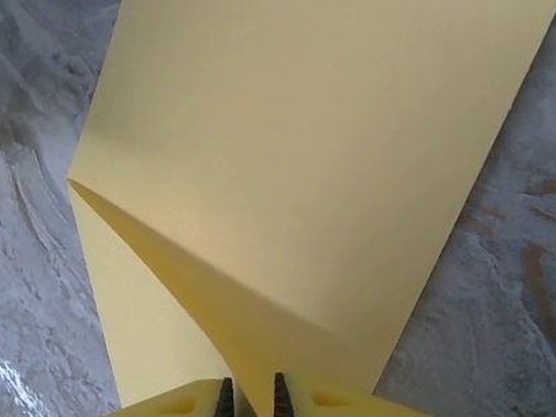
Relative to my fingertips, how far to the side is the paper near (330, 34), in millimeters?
16mm to the right
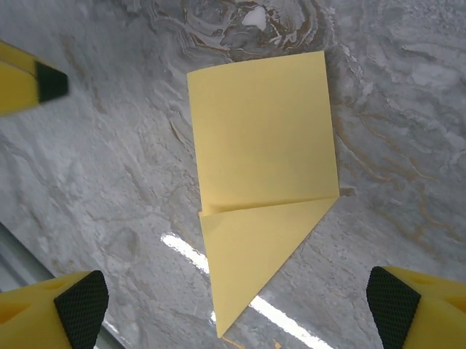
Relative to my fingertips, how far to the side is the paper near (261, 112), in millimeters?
18mm to the right
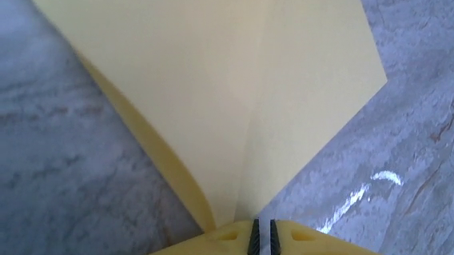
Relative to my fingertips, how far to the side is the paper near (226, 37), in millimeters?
11mm to the left
